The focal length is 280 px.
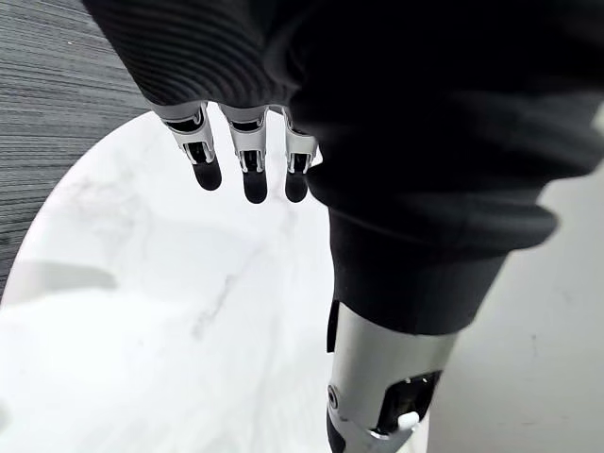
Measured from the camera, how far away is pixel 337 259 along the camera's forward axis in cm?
7.2

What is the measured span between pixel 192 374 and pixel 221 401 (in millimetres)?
45

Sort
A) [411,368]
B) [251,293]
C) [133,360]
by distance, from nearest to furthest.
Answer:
[411,368] < [133,360] < [251,293]

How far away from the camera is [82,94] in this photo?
623 millimetres

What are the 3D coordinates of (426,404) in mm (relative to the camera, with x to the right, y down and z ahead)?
(31, 45, 77)

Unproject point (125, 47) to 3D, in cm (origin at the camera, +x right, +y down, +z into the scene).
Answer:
(-4.9, -5.0, 7.5)

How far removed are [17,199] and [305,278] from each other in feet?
1.76

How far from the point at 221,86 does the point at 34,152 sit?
684 millimetres

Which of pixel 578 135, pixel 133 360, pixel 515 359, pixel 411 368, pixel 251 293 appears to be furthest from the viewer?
pixel 515 359

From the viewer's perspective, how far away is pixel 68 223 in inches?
8.99

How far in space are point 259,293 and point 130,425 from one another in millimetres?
175

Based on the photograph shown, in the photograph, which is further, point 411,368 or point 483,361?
point 483,361

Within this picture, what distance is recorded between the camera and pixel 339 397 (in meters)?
0.08

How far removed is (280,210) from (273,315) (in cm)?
15.1

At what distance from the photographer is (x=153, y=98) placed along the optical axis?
100 mm

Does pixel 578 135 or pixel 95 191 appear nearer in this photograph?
pixel 578 135

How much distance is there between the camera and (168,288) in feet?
0.92

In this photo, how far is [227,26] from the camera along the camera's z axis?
62 mm

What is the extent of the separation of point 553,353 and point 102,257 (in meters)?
0.67

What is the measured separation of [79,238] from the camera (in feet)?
0.76

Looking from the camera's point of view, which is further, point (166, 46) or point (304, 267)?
point (304, 267)

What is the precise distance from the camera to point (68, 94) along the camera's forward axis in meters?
0.60

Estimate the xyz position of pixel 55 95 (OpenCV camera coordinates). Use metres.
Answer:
(-0.525, -0.288, 0.584)
